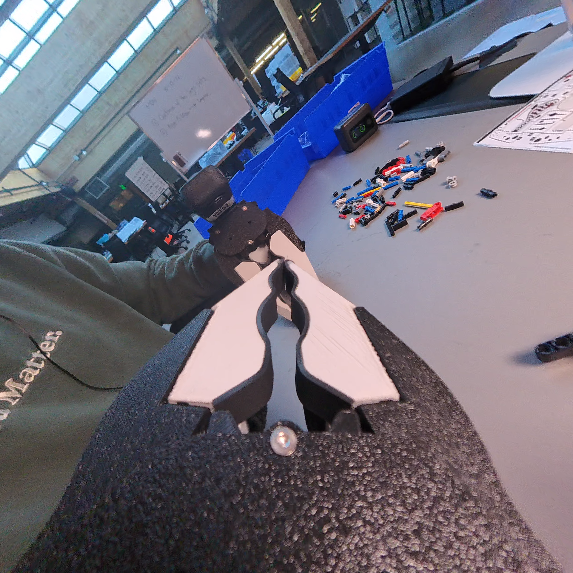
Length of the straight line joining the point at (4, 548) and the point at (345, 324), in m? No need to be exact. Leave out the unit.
0.26
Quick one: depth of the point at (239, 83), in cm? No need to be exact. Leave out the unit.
213
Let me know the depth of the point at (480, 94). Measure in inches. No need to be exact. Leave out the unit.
14
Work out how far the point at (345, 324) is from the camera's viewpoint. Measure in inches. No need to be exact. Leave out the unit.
3
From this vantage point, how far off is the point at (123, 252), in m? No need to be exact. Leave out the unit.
3.27
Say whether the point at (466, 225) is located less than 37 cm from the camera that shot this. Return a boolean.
true
